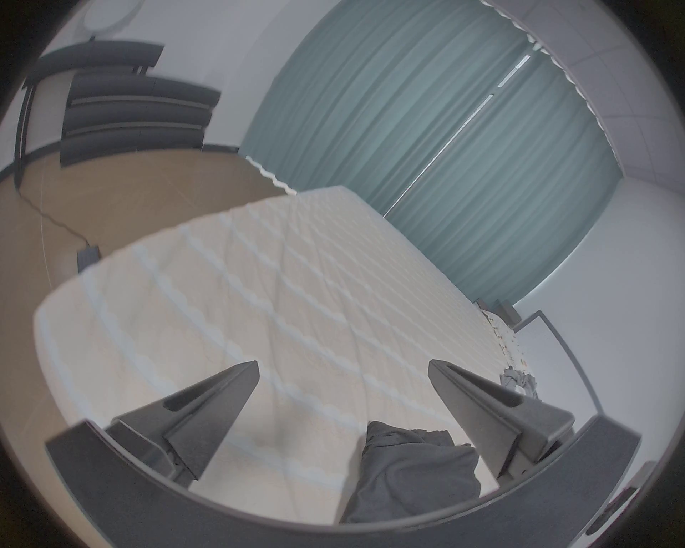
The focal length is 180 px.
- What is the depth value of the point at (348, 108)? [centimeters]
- Maybe 123.9 cm.
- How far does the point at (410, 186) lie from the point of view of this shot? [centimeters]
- Close to 141.0 cm.
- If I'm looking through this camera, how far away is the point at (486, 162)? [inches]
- That's 44.1 in.
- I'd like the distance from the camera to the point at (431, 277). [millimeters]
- Roughly 974 mm from the viewpoint.
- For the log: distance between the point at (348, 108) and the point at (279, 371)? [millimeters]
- 1839 mm
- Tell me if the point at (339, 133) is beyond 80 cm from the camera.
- Yes
